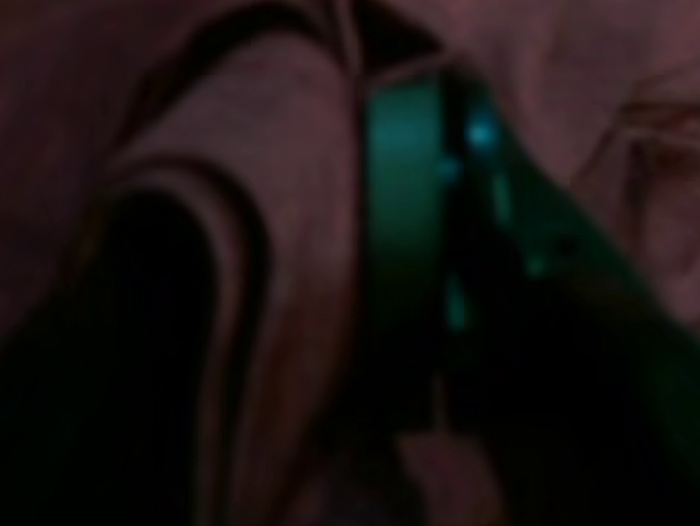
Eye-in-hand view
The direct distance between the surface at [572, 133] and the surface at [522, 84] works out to 2 cm.
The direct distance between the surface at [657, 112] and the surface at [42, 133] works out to 17 cm.
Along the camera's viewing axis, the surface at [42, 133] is 13 cm out.
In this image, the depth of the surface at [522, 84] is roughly 20 cm.
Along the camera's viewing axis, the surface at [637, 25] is 23 cm out.
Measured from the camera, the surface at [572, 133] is 21 cm away.
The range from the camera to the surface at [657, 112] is 24 cm.
